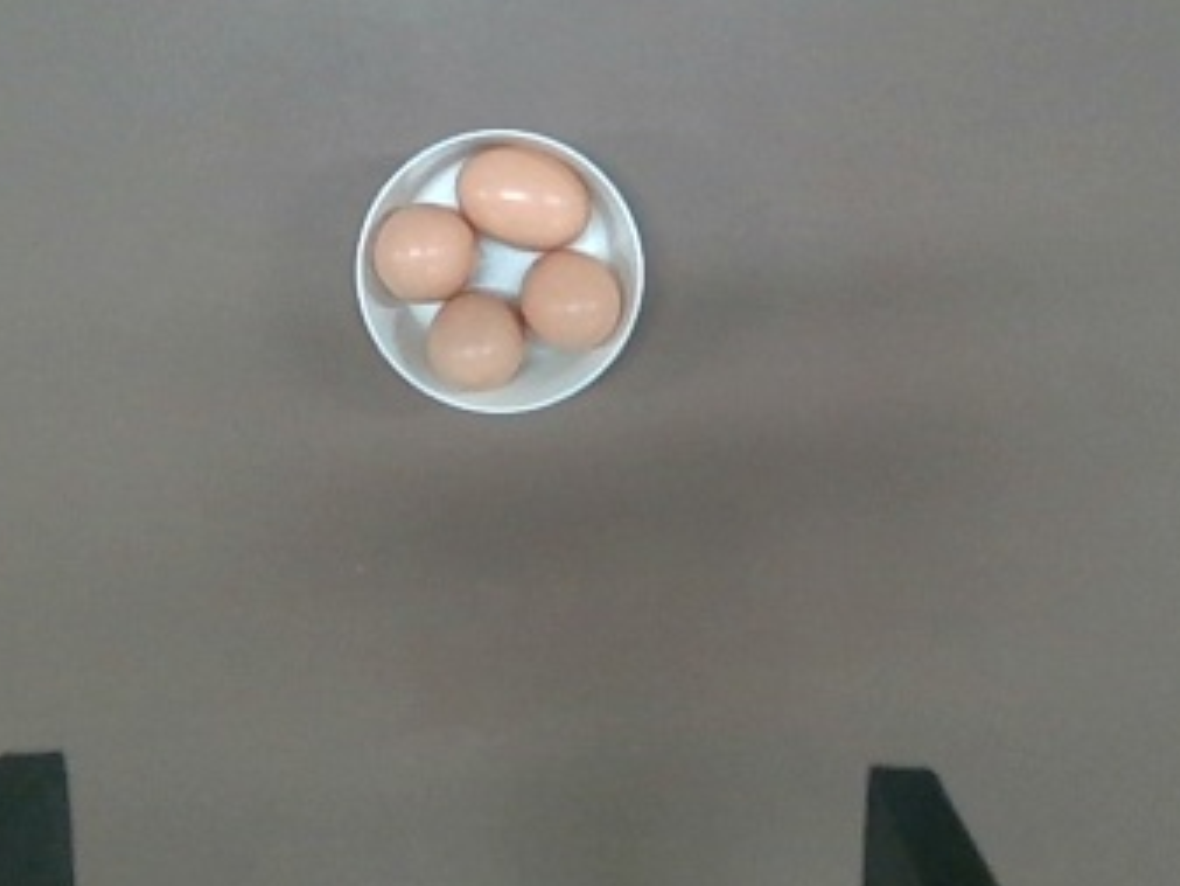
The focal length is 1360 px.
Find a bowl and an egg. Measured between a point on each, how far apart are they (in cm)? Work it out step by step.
Bowl: at (547, 376), depth ~ 58.2 cm
Egg: at (526, 194), depth ~ 56.1 cm
Difference in the image plane ~ 7.7 cm
Depth difference = 58.2 - 56.1 = 2.1 cm
Total distance = sqrt(difference in the image plane**2 + depth difference**2) = sqrt(7.7**2 + 2.1**2) = 8.0 cm
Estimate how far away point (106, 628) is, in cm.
64.0
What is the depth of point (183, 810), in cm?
65.8
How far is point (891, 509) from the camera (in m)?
0.633
